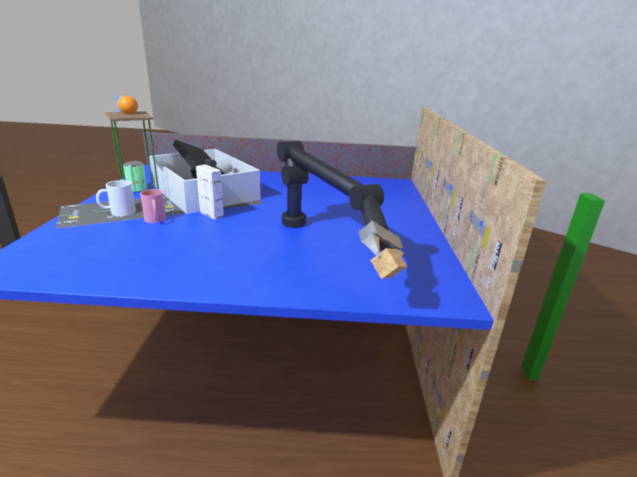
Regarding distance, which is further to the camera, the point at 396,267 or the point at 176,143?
the point at 176,143

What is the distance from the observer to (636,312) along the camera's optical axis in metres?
2.073

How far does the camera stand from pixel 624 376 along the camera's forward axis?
163.8 cm

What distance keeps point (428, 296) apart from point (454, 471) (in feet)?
1.789

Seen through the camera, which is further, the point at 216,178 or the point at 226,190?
the point at 226,190

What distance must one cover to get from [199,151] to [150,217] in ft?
1.437

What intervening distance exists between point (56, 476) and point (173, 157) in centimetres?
118.5

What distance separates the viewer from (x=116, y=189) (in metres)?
1.331

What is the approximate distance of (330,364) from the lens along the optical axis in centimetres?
162.5

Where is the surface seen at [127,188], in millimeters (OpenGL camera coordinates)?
(-649, 171, -1349)

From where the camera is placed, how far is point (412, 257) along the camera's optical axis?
46.74 inches

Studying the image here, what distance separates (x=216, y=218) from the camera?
1.382m

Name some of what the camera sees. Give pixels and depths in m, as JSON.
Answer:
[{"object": "block", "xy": [388, 263], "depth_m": 0.878}, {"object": "can", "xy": [135, 175], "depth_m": 1.569}, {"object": "box", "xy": [193, 155], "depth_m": 1.550}, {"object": "mug", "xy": [119, 198], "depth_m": 1.345}]

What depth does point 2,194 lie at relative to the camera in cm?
213.7

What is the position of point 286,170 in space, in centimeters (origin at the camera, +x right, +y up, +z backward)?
(-10.3, 21.8, -127.6)

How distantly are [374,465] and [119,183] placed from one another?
1264mm

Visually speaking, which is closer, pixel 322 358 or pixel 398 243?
pixel 398 243

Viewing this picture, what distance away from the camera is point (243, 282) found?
102.0cm
